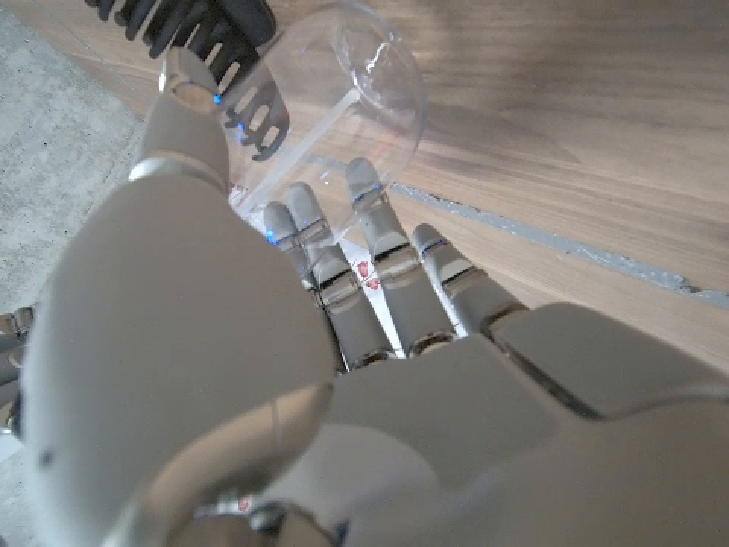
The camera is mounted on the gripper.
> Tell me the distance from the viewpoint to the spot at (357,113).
Roughly 14.3 centimetres.
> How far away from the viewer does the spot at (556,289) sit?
Maybe 30.3 centimetres.
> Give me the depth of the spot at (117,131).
About 65.3 centimetres from the camera.
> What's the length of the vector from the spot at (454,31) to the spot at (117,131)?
About 79.0 centimetres.
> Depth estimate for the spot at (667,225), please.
It's 17.3 centimetres away.
